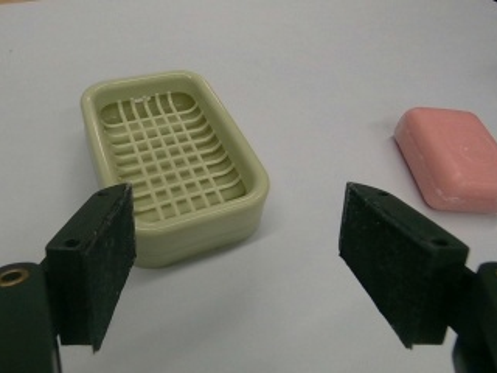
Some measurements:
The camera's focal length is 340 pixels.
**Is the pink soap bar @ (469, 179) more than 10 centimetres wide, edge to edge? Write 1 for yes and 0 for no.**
0

